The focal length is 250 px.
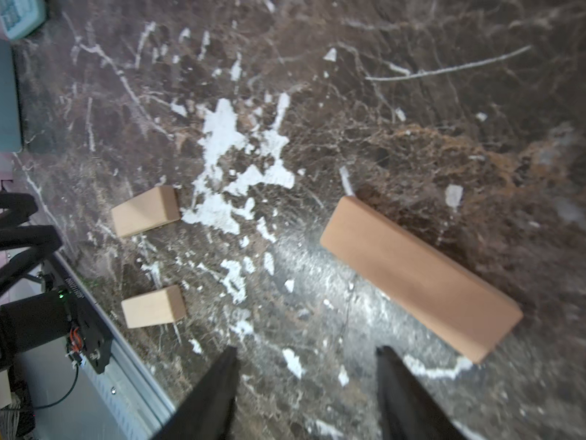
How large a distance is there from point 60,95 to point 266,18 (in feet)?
1.062

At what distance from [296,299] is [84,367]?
420 millimetres

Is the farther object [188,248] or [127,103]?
[127,103]

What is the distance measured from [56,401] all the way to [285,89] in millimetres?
690

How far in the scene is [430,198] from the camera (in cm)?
11.9

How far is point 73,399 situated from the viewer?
0.442m

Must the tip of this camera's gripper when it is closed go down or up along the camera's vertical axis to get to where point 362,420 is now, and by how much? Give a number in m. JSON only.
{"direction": "down", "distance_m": 0.069}

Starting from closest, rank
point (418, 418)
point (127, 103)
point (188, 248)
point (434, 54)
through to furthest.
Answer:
point (418, 418) < point (434, 54) < point (188, 248) < point (127, 103)

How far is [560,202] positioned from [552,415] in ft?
0.293

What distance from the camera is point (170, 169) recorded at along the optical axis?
22.7 cm

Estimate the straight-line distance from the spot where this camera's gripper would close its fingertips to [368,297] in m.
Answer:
0.062

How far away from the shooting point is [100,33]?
259 mm

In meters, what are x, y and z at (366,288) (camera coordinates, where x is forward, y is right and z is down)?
(0.142, 0.044, 0.038)

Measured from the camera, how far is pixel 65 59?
306 millimetres

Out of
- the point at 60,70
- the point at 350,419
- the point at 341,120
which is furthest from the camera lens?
the point at 60,70

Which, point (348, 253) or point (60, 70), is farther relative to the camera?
point (60, 70)

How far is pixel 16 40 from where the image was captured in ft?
1.245

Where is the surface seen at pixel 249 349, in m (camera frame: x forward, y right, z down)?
(0.202, -0.035, 0.098)

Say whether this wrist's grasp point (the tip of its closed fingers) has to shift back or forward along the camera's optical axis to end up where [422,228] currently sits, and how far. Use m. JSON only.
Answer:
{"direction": "forward", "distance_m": 0.028}

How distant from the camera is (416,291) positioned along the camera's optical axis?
11.4 centimetres

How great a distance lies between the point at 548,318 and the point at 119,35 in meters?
0.369

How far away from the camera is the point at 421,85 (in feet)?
0.378

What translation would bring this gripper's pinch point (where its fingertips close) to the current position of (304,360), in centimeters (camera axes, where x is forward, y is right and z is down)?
(7.9, 0.3, 4.2)

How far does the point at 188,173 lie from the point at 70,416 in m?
0.543

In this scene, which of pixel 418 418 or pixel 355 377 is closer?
pixel 418 418

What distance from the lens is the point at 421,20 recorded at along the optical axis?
0.112 metres

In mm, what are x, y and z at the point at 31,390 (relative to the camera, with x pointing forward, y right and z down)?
(588, -592, 361)
